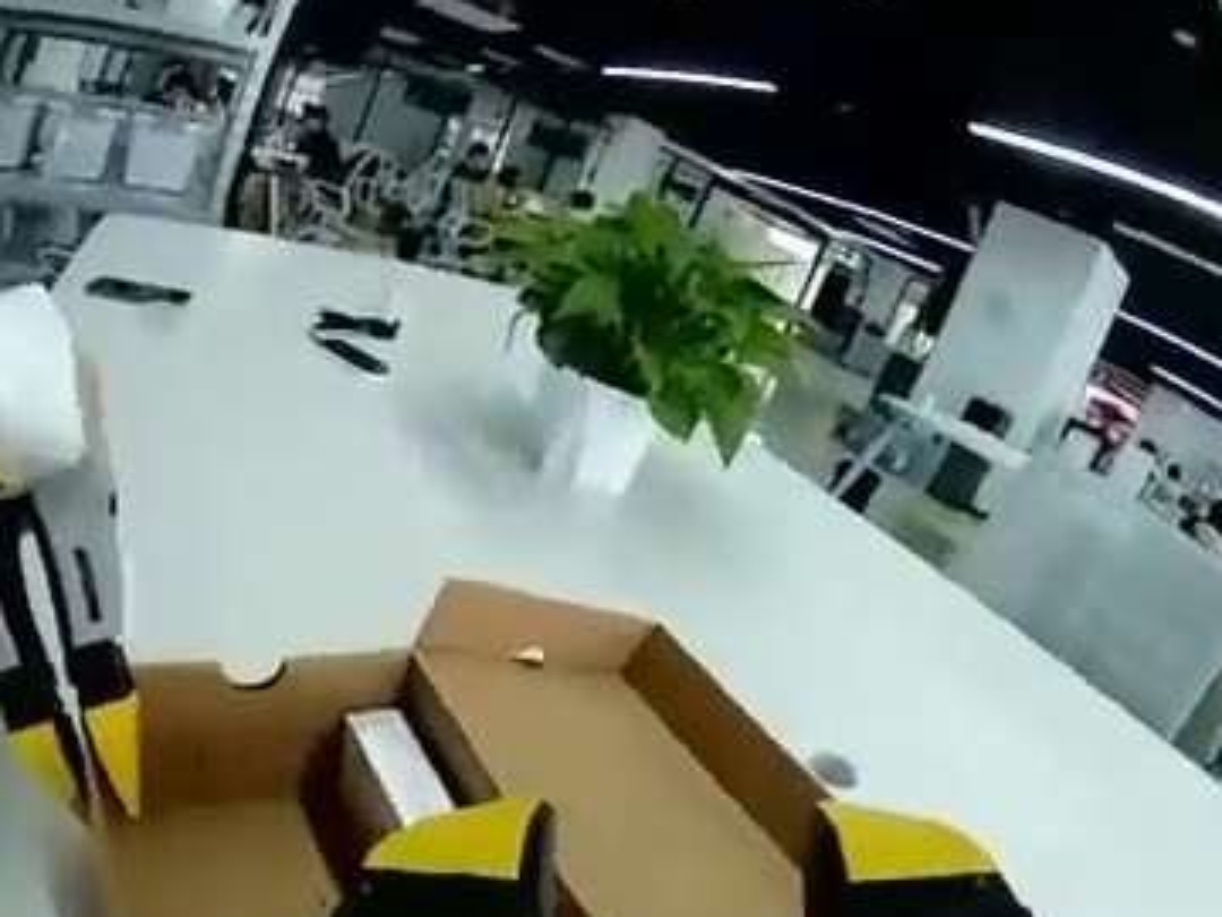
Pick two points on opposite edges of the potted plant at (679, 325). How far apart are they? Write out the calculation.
True size ~ 26.1 cm
Endpoints: (547, 359), (784, 299)
Apparent size = sqrt((784 - 547)**2 + (359 - 299)**2) = 244 px
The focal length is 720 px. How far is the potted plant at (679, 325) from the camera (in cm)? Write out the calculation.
Distance = focal length * true size / apparent size = 720 * 26.1 / 244 = 77.0 cm
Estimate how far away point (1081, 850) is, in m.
0.480
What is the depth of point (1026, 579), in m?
0.999
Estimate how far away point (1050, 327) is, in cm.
481.4
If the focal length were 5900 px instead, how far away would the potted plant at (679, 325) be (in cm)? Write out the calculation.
Distance = focal length * true size / apparent size = 5900 * 26.1 / 244 = 631.1 cm
